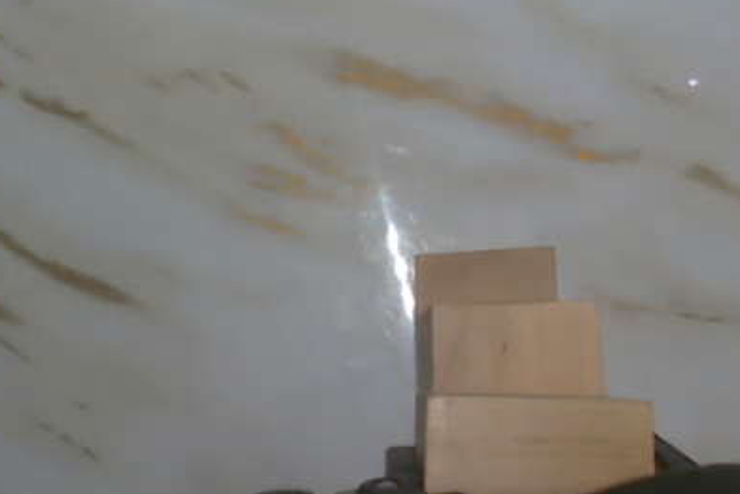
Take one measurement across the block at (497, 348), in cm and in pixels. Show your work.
Physical size ≈ 4.7 cm
Edges: (432, 348), (600, 348)
Apparent size = 600 - 432 = 168 px
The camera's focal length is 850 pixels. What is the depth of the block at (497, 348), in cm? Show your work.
Distance = focal length × physical size / apparent size = 850 × 4.7 / 168 = 23.8 cm
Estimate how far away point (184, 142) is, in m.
0.357
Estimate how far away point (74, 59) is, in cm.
36.5
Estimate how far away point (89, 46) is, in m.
0.366
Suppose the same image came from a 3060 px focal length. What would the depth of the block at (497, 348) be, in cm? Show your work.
Distance = focal length × physical size / apparent size = 3060 × 4.7 / 168 = 85.6 cm
